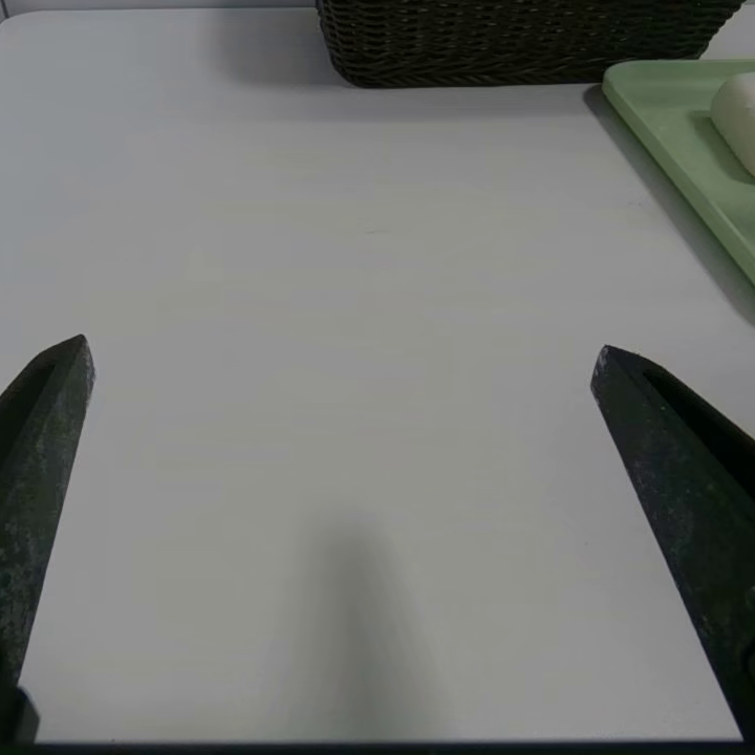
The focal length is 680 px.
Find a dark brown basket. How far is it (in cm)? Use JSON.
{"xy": [404, 43], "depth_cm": 40.6}
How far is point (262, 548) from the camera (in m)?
0.197
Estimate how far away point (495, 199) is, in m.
0.332
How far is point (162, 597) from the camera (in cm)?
18.7
